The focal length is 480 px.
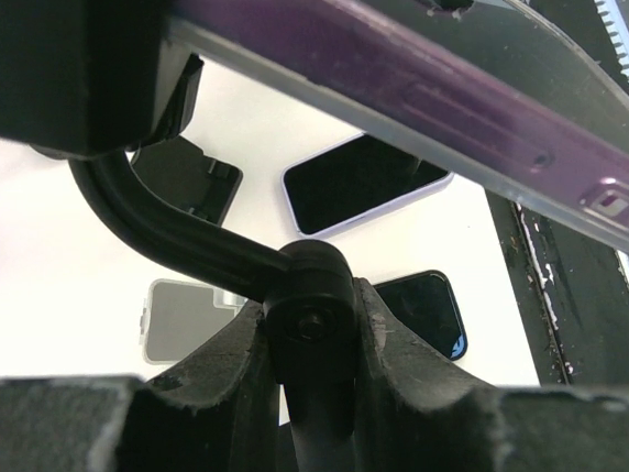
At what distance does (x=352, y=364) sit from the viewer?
110 millimetres

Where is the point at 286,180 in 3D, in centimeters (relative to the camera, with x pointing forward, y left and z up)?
(45.0, 2.6, 5.2)

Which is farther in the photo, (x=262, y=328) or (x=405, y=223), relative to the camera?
(x=405, y=223)

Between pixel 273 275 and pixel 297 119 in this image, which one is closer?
pixel 273 275

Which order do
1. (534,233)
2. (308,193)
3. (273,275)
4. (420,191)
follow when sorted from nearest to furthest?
(273,275) → (534,233) → (420,191) → (308,193)

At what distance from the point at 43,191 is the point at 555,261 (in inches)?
21.24

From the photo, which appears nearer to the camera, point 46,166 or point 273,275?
point 273,275

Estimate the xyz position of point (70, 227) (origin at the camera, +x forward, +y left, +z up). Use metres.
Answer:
(0.528, 0.269, 0.010)

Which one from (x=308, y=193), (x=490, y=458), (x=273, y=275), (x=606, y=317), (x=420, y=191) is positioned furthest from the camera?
(x=308, y=193)

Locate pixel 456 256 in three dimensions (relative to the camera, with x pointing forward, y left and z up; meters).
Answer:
(0.398, -0.120, -0.018)

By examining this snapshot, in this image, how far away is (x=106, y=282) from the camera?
499 millimetres

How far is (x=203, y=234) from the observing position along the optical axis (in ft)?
0.34

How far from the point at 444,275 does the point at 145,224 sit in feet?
1.06

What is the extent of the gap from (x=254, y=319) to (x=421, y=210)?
1.076 feet

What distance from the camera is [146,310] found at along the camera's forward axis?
361mm

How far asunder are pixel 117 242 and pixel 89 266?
4.0 centimetres

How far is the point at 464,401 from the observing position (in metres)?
0.04

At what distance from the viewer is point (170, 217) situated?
102 mm

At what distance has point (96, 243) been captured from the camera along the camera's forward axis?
0.51m

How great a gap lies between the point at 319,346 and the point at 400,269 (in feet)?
1.03

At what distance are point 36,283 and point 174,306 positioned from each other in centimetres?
24.2

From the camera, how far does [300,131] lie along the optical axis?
18.38 inches

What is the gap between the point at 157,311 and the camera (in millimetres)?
367
